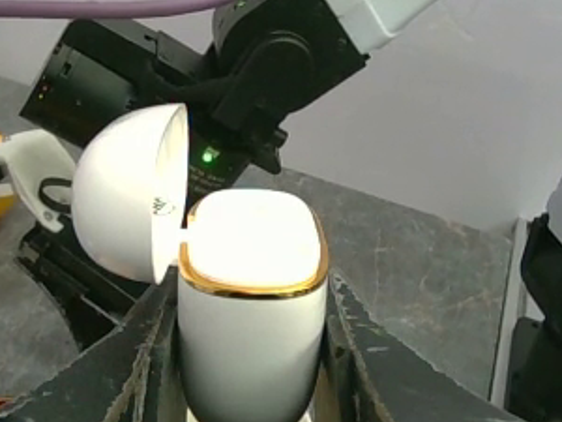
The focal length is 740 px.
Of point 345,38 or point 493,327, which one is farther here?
point 493,327

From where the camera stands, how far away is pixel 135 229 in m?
0.11

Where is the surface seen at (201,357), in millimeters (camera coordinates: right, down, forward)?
(-12, 21, 106)

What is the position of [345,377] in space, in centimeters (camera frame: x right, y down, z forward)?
(0.8, 2.1, 9.5)

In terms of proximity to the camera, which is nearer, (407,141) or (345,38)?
(345,38)

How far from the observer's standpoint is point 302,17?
34.3 cm

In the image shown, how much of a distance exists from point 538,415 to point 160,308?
46.7 cm

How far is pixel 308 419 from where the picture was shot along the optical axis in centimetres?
34.3

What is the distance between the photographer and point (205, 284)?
10.2cm

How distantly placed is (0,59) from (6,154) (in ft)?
2.02

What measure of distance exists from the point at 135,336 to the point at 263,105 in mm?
258

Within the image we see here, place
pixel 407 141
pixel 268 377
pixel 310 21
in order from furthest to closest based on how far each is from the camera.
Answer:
1. pixel 407 141
2. pixel 310 21
3. pixel 268 377

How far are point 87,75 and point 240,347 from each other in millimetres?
280

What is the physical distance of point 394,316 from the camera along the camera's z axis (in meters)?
0.63

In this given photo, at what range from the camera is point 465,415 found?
0.08m

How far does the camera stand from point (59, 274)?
0.42 meters

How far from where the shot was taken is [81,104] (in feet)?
1.17
